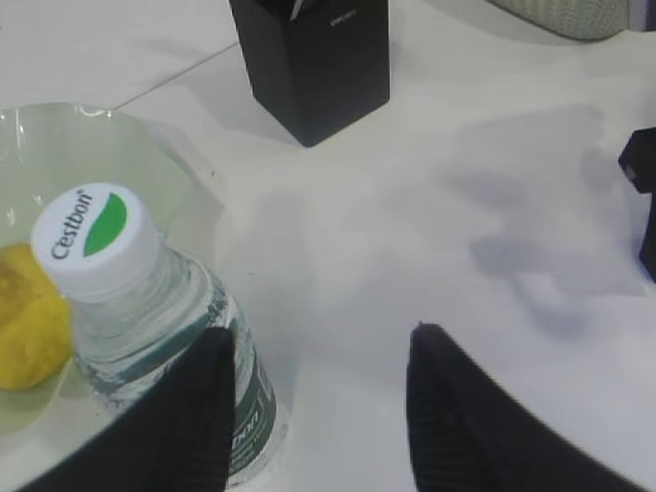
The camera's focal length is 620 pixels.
What's the range from the camera to point (x=256, y=86) in inches? Round it.
17 inches.
how far away is point (x=495, y=134) from the camera in this shot
I need it in inches. Round it.
16 inches.
How far is point (x=287, y=302) from where the picture was taken in inches? Round it.
14 inches.
